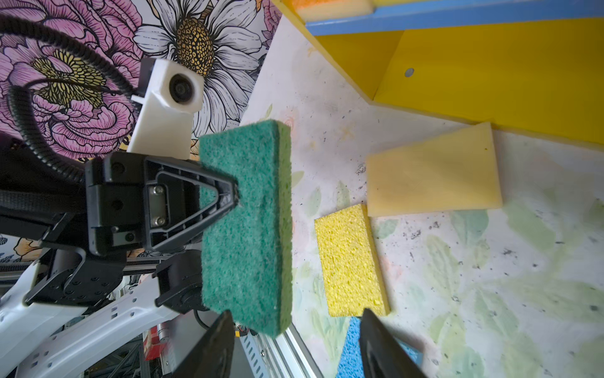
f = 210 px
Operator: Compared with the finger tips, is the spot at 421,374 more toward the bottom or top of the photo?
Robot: bottom
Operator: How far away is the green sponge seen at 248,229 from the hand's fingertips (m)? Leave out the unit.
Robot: 0.054
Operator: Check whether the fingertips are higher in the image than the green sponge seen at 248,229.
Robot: no
